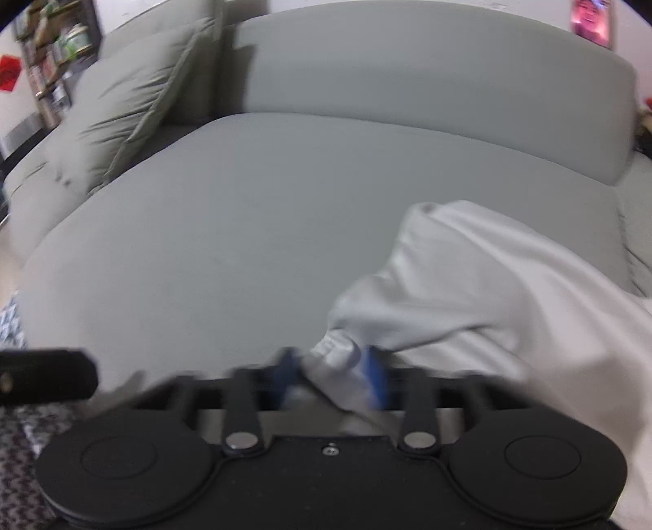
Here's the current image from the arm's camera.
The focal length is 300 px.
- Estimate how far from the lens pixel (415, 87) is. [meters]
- 0.427 m
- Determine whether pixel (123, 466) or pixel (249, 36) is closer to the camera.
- pixel (123, 466)
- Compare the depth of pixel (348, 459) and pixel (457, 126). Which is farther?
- pixel (457, 126)
